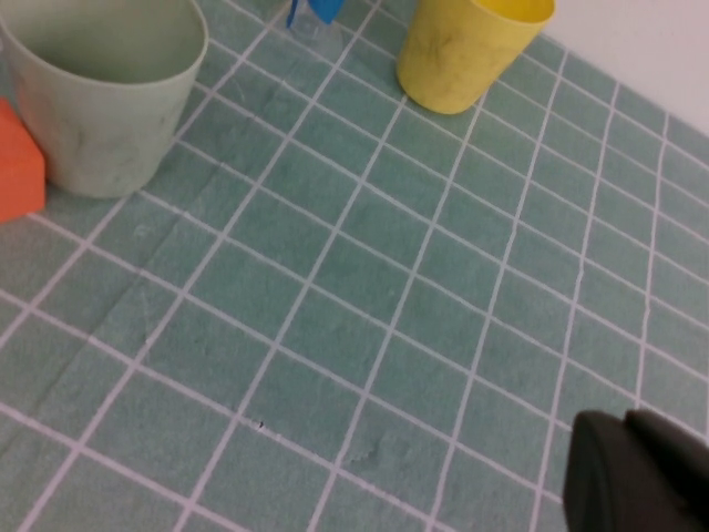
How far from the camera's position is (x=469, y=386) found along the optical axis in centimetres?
35.1

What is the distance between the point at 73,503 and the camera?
0.254 metres

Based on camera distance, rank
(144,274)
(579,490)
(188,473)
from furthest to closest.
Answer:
(144,274), (188,473), (579,490)

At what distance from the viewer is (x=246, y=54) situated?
1.365 feet

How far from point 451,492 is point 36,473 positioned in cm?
17.9

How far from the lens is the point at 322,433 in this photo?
0.306m

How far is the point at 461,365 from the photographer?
1.167ft

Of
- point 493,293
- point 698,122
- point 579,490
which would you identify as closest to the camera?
point 579,490

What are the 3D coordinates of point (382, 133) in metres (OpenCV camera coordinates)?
(0.023, -0.091, 0.427)

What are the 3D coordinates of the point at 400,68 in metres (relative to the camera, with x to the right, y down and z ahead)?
(0.037, -0.140, 0.452)

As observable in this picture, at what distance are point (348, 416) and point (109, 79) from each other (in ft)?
0.652

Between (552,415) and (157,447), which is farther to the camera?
(552,415)

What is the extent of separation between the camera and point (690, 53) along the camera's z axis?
54.0 centimetres

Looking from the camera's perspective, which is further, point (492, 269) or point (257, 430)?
point (492, 269)

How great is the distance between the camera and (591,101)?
1.772ft

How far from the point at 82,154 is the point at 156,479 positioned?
0.138 metres

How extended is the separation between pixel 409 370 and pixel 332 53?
0.228m

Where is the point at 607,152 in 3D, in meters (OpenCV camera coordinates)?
(0.198, -0.094, 0.512)

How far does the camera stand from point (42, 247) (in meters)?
0.301

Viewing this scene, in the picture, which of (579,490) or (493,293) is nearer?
(579,490)

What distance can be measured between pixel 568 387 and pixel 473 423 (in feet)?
0.235

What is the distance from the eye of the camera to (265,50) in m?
0.425

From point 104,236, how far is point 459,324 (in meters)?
0.189
